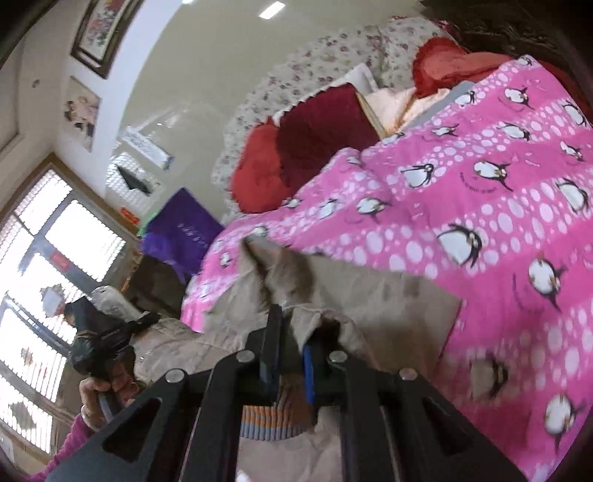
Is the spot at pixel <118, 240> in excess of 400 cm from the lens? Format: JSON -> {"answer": false}
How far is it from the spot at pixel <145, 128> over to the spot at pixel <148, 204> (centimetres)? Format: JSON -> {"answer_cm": 91.1}
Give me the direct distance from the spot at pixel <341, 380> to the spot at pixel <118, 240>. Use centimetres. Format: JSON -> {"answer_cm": 289.8}
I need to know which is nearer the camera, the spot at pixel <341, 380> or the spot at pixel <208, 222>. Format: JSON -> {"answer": "spot at pixel <341, 380>"}
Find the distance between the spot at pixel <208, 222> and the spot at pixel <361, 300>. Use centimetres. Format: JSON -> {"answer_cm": 74.7}
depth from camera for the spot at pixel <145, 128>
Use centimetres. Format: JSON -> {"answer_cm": 127.9}
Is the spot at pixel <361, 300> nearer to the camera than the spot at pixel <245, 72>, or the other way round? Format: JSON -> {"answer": "spot at pixel <361, 300>"}
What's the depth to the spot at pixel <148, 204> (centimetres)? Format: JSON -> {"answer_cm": 199.3}
